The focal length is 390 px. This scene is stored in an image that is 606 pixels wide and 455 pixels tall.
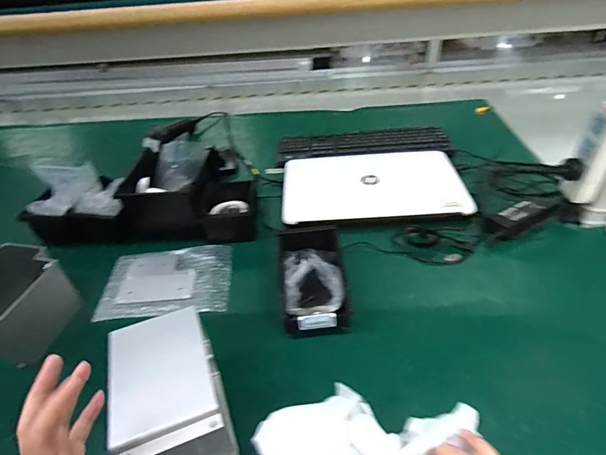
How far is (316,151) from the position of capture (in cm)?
100.1

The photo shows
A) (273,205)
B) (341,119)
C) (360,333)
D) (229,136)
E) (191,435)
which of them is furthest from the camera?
(341,119)

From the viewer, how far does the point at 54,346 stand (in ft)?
2.021

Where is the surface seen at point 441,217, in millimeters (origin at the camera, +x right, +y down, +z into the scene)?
(280, -21, 786)

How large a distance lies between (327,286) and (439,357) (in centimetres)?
19.4

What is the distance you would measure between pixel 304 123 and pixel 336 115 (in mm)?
107

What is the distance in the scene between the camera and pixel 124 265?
2.361 feet

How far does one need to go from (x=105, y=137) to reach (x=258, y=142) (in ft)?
1.397

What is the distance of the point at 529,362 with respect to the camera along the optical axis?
57.2 centimetres

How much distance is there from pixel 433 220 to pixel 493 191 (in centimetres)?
16.4

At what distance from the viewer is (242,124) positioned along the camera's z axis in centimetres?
116.9

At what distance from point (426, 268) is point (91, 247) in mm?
648

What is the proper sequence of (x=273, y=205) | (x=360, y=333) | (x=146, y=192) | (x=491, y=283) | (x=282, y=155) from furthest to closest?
(x=282, y=155) > (x=273, y=205) > (x=146, y=192) > (x=491, y=283) > (x=360, y=333)

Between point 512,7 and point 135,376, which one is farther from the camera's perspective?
point 512,7

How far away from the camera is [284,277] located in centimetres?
58.9

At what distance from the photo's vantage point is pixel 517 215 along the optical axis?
715mm

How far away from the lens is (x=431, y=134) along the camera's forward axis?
3.226 ft

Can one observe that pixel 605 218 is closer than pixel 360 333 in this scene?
No

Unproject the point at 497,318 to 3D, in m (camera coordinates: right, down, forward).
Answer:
(0.321, 0.150, 0.641)

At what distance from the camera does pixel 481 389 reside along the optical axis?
0.520 metres

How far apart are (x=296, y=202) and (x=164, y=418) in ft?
1.678

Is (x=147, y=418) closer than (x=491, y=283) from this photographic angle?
Yes

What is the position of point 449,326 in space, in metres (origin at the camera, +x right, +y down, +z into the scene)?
(0.230, 0.155, 0.607)
